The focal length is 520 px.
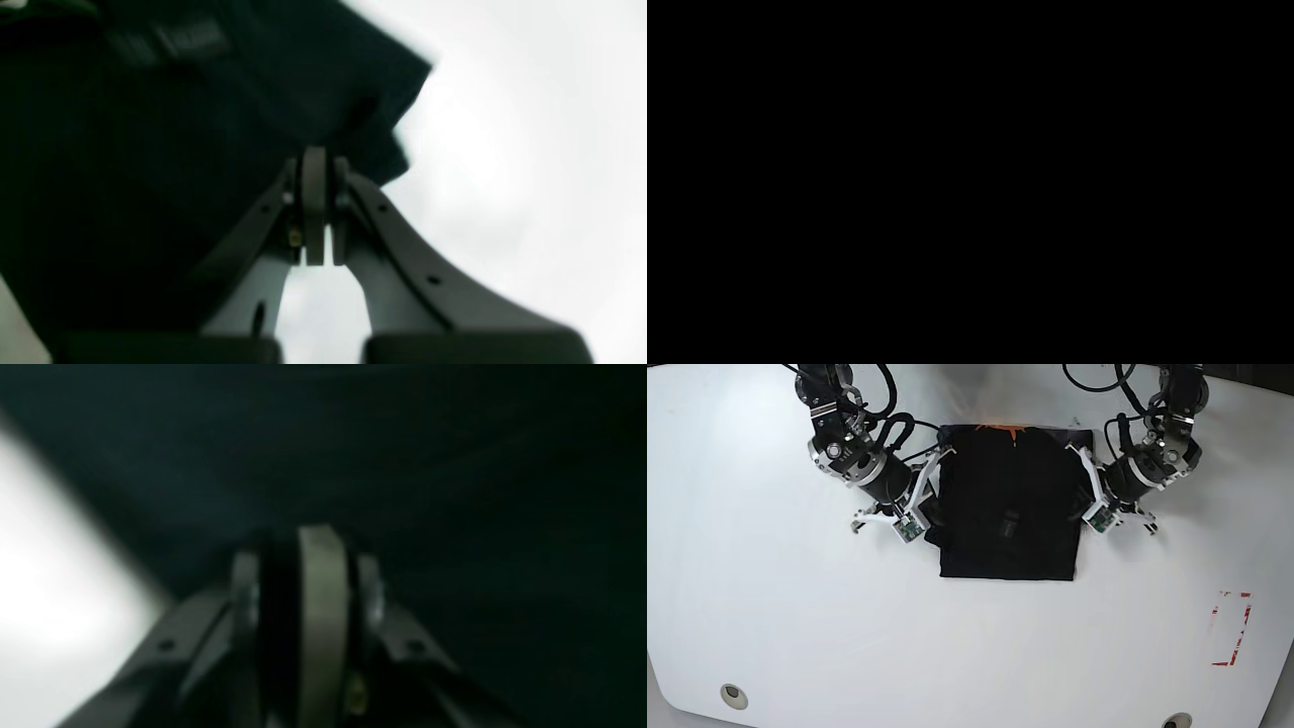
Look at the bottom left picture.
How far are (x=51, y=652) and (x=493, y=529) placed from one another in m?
0.117

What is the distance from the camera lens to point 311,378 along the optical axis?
0.505 ft

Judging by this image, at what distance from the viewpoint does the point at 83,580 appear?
133 mm

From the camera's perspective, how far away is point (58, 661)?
0.127 meters

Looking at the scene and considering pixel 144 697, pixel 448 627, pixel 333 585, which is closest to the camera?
pixel 144 697

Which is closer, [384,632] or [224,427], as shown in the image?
[384,632]

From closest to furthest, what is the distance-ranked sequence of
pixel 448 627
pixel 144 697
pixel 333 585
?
pixel 144 697, pixel 333 585, pixel 448 627

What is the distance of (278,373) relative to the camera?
6.10 inches

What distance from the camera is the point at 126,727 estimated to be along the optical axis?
6.3cm

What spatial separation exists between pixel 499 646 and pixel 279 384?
9.4 centimetres

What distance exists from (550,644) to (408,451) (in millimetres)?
61

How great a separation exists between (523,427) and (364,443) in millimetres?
42

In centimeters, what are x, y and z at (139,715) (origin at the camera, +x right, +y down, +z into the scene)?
(-2.4, 2.2, 6.6)

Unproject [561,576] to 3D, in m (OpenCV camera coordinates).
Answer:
(0.059, 0.008, 0.134)

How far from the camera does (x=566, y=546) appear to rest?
5.37 inches

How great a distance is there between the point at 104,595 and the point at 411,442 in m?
0.091

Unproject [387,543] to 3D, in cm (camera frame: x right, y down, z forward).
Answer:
(1.6, 0.0, 13.5)

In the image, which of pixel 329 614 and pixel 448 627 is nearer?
pixel 329 614

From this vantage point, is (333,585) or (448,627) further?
(448,627)

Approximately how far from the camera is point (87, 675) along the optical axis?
12.6cm

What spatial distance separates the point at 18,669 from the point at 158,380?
0.088 meters

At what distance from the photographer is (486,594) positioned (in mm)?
132

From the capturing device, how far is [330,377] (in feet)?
0.503
